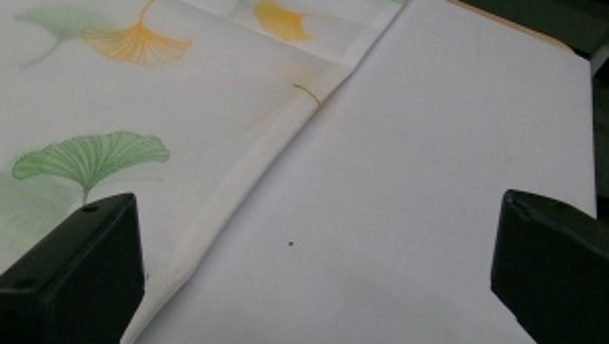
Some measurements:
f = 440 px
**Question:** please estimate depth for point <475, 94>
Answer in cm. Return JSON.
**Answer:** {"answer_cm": 28}

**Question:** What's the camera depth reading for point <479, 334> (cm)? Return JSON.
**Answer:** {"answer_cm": 16}

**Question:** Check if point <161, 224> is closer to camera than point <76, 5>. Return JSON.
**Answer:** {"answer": true}

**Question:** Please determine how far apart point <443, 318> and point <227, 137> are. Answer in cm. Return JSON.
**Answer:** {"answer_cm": 12}

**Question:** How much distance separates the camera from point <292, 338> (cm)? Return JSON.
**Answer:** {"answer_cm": 14}

